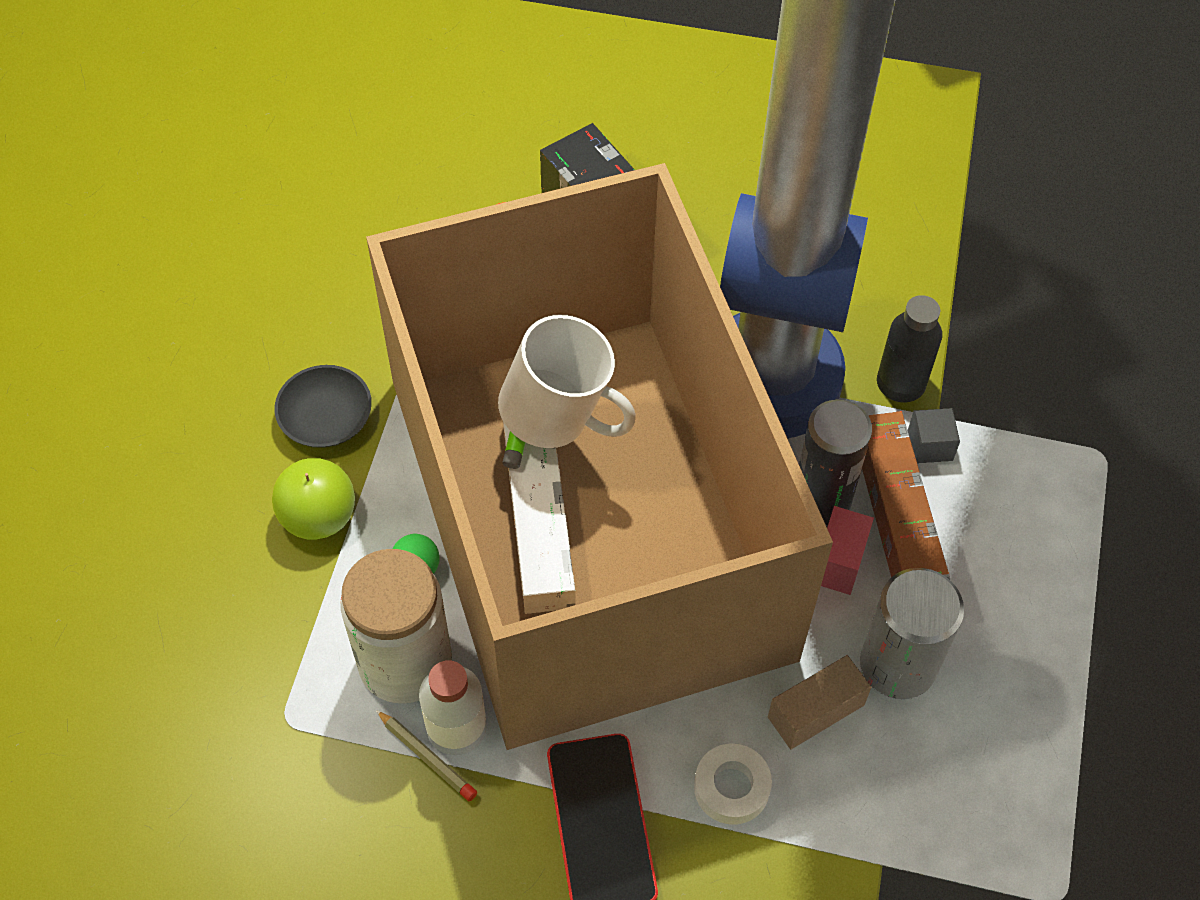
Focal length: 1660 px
depth of the jar located at x=394, y=623 - 1.3 m
distance from camera to the pencil located at x=428, y=756 - 1.4 m
farther target (the mug located at x=563, y=368, point x=480, y=603) - The mug located at x=563, y=368
